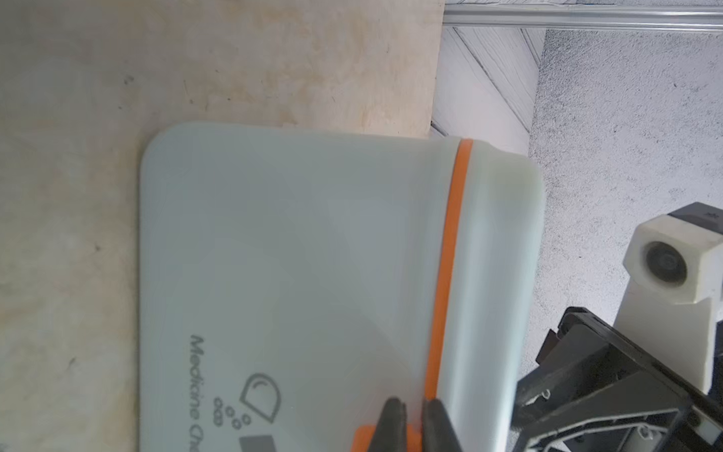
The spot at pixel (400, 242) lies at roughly 11 cm from the camera.
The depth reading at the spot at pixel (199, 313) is 14 cm.
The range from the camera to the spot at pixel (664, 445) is 15 cm.
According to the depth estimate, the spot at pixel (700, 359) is 15 cm from the camera.
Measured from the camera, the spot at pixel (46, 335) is 13 cm away.
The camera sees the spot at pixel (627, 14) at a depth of 56 cm.
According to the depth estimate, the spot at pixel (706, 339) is 15 cm from the camera.
